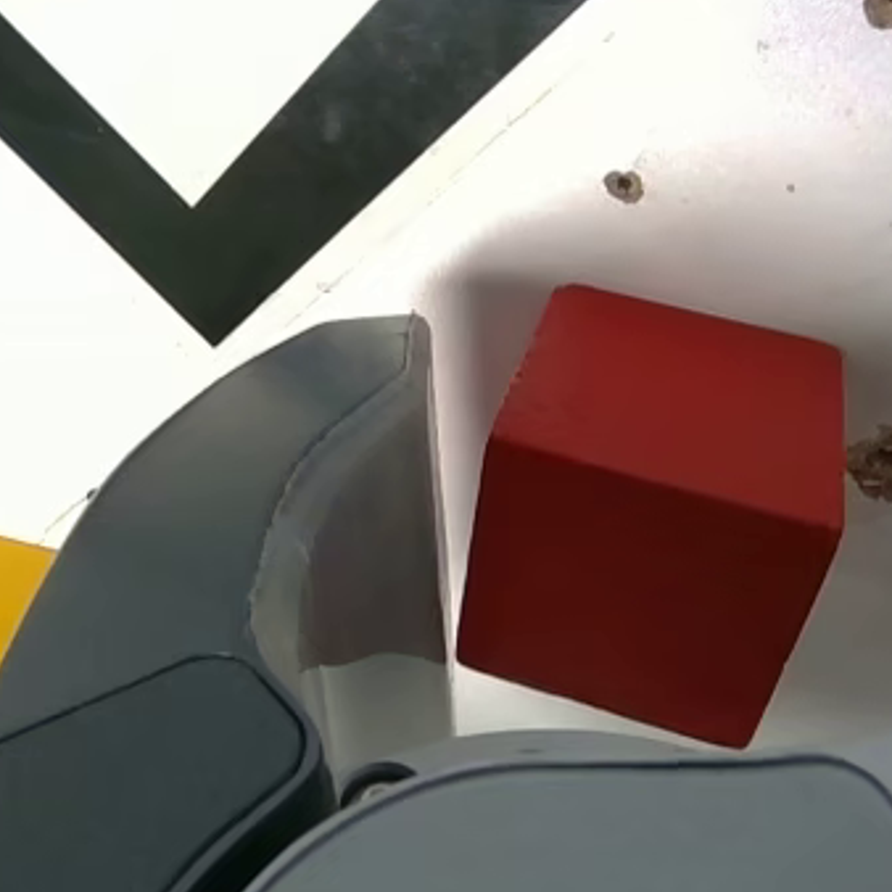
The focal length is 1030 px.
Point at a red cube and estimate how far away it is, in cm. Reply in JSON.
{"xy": [655, 505], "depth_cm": 11.5}
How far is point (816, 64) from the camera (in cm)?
12.2
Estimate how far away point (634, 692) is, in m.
0.128
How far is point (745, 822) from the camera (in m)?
0.056
